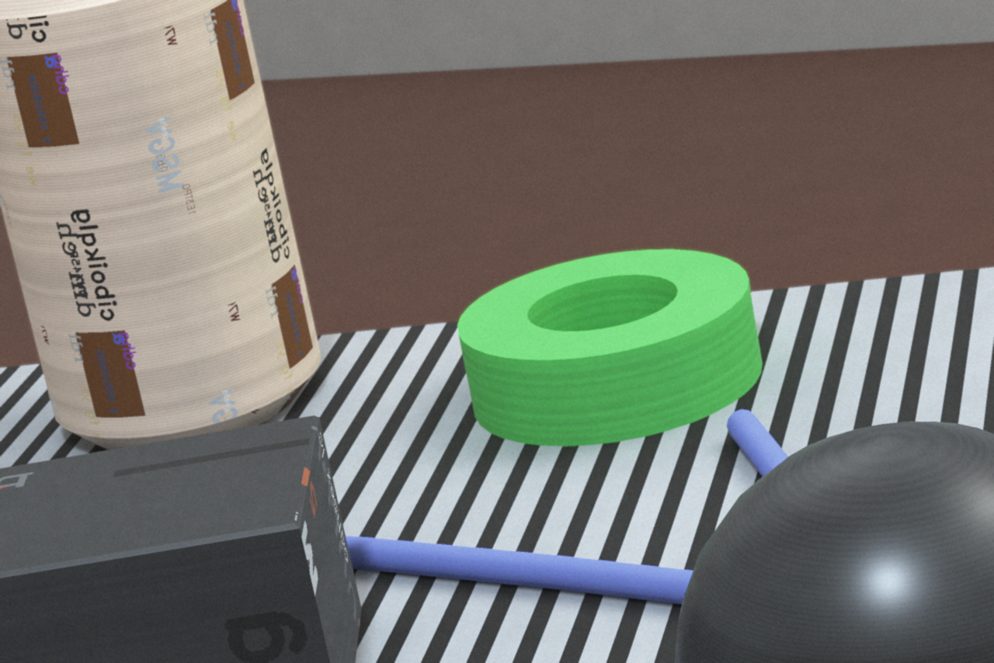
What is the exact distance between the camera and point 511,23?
376.7 cm

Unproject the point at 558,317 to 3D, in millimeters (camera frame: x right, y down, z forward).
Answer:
(13, -3, 610)

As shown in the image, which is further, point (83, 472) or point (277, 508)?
point (83, 472)

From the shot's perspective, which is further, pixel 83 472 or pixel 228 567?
pixel 83 472

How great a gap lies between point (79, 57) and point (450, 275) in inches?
96.32

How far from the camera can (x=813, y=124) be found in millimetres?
3296

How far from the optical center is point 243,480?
0.48 metres

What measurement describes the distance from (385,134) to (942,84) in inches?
27.90

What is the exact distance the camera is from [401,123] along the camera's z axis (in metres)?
3.63

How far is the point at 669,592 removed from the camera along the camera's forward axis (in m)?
0.50

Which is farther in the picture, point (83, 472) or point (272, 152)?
point (272, 152)

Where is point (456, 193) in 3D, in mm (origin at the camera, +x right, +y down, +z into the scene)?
(-47, -160, 3298)

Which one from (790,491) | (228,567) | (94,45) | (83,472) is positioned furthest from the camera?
(94,45)

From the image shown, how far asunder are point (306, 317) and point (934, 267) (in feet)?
7.23

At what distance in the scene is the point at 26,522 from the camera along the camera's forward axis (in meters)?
0.48

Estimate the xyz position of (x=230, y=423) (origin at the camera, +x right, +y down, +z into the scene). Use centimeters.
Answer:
(-5.7, 2.0, 61.0)

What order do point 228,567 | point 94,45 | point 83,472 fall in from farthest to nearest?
point 94,45 > point 83,472 > point 228,567

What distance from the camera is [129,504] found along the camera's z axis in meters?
0.48

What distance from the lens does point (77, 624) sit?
46.7 cm

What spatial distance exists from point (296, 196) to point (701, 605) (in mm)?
3044

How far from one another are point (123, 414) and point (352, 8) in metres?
3.29

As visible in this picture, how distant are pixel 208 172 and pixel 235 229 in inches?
0.56

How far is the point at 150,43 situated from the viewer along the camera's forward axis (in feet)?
1.91
